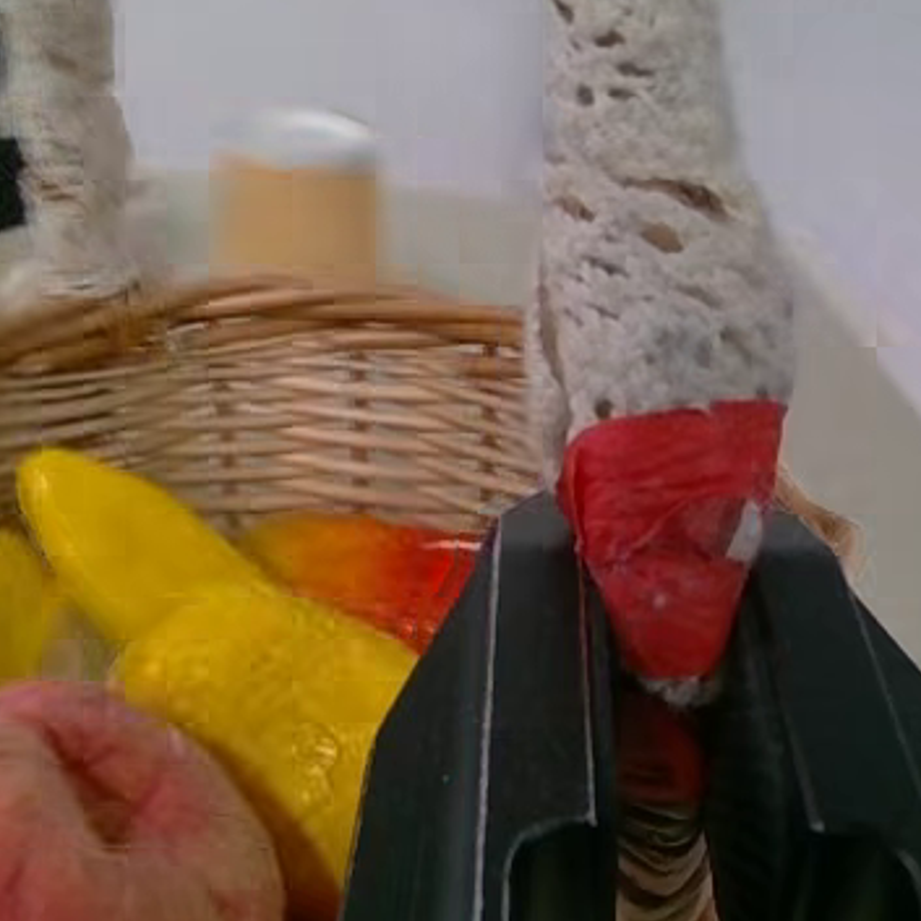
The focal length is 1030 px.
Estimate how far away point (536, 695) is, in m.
0.061
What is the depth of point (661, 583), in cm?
6.7
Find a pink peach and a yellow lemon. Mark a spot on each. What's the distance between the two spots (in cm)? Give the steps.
Pink peach: at (16, 896), depth ≈ 11.5 cm
Yellow lemon: at (129, 551), depth ≈ 20.9 cm
Offset in the image plane ≈ 3.9 cm
Depth offset = 20.9 − 11.5 = 9.4 cm
Total distance = √(offset in the image plane² + depth offset²) = √(3.9² + 9.4²) = 10.2 cm
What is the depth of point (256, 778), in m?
0.166
